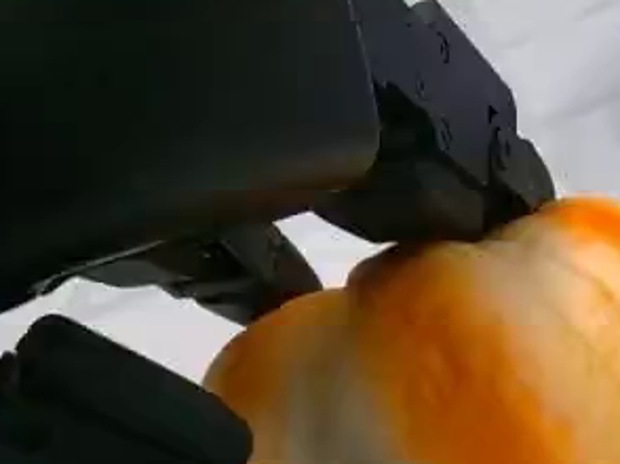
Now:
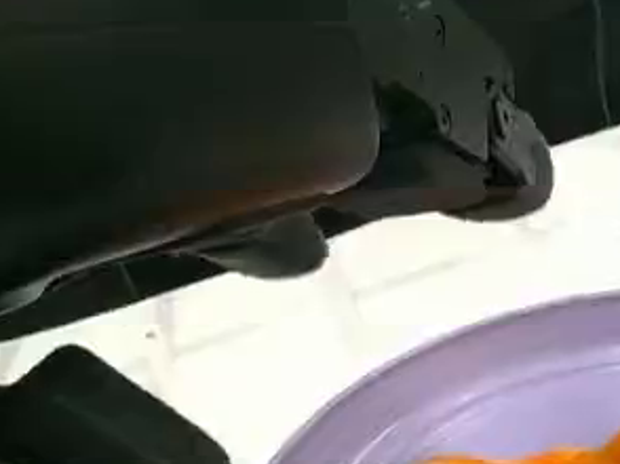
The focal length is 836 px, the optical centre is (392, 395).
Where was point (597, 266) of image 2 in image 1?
out of view
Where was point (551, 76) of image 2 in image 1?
out of view
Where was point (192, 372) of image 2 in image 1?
[502, 4]
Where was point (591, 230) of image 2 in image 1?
out of view
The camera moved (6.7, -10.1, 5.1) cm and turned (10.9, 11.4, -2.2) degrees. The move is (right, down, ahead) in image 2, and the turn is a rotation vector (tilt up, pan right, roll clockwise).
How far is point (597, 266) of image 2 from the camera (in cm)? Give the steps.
Same point in image 1: out of view, so can't triangulate
Depth by eye ~ 36.9 cm
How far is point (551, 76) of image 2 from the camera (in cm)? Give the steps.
Same point in image 1: out of view, so can't triangulate
Depth by eye ~ 73.4 cm
